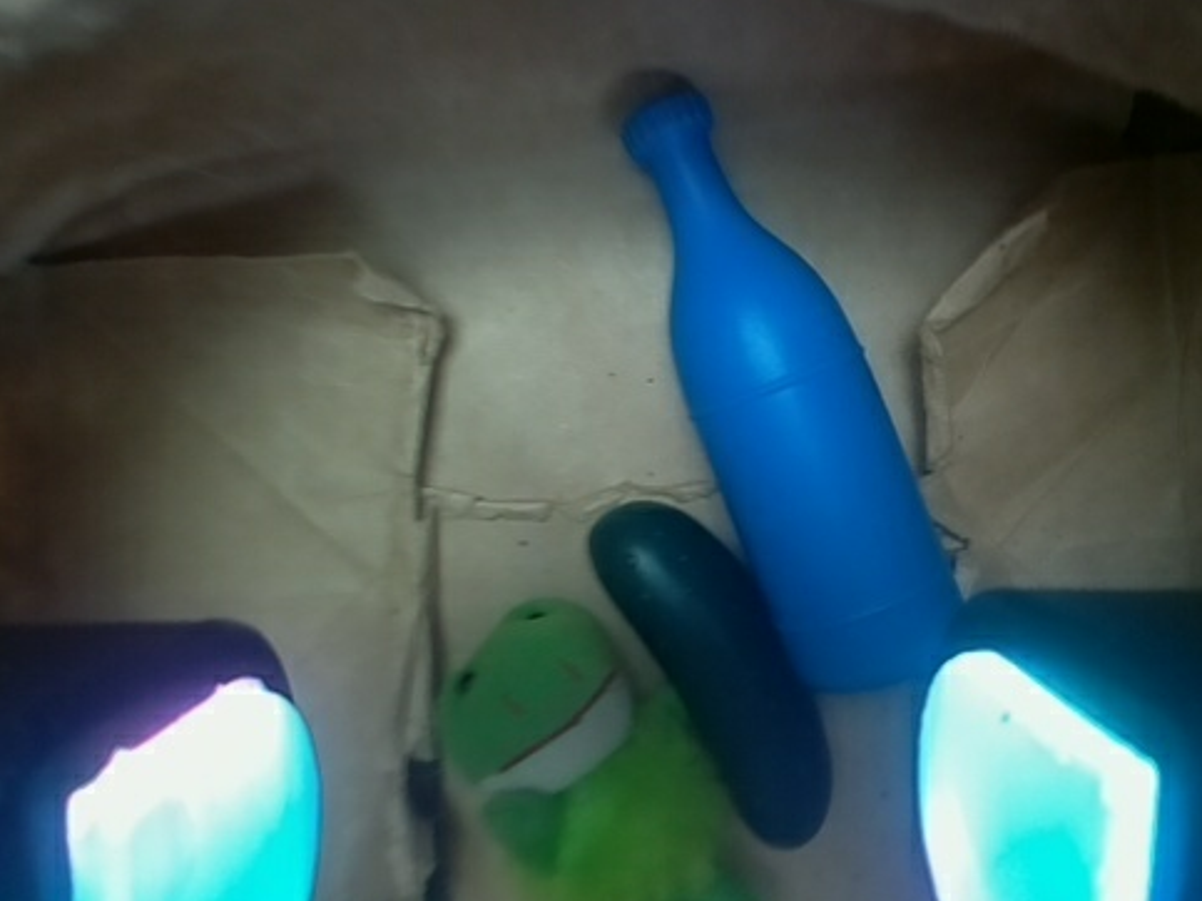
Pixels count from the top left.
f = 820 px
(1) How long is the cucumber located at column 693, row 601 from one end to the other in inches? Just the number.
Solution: 2.7
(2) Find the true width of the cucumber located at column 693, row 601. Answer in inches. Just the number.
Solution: 0.8
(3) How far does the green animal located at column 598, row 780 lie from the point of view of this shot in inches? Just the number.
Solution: 5.5
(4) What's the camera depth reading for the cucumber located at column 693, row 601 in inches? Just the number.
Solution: 5.7
